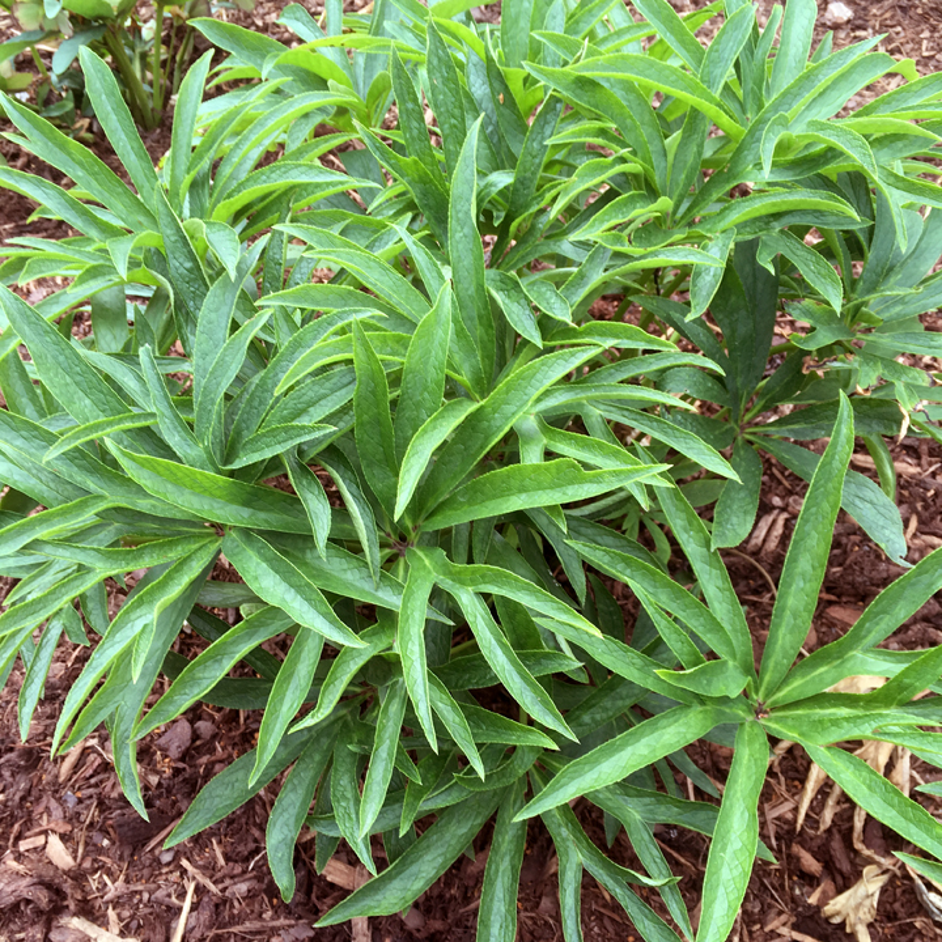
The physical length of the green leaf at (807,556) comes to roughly 12 cm.
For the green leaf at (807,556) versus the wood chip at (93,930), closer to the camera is the green leaf.
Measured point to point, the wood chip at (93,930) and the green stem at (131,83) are 55 cm apart.
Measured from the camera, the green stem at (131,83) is 85 cm away.
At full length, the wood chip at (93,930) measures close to 4 cm.
